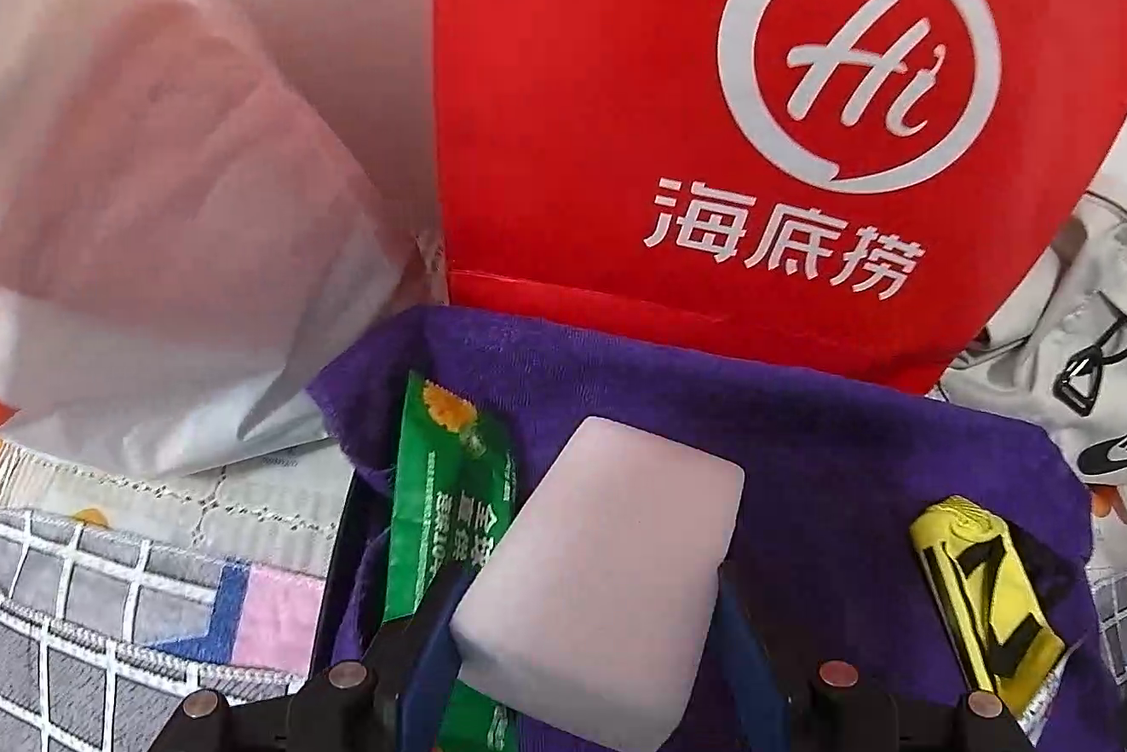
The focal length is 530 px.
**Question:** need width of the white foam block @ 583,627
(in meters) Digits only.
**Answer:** 0.049

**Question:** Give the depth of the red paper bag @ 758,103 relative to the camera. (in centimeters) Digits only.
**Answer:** 11.2

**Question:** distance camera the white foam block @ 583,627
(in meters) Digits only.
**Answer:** 0.101

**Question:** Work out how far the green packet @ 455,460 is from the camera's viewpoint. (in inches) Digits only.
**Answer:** 6.2

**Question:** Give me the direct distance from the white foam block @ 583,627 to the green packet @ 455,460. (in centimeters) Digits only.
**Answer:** 7.6

